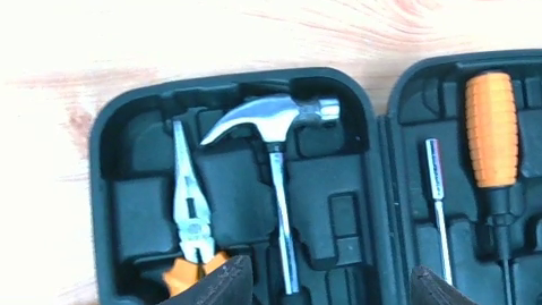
Q1. Which way should the gripper move sideways to bump into the screwdriver near <491, 124>, left or right, from the camera's view?
A1. right

Q2. If someone named the wrong side of the screwdriver near <491, 124> for the pliers near <192, 213> from the camera's view, which side would the error say: right or left?
A2. right

Q3. To close the horizontal gap between the pliers near <192, 213> and the gripper by moving only the pliers near <192, 213>, should it be shifted left or right?
A3. right

